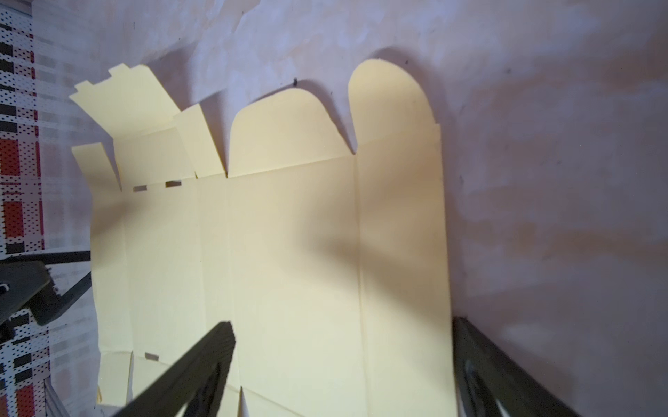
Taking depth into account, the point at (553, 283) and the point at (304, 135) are 11.9 cm apart.
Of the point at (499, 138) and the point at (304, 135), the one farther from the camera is the point at (304, 135).
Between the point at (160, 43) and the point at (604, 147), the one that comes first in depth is the point at (604, 147).
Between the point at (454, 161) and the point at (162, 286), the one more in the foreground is the point at (454, 161).
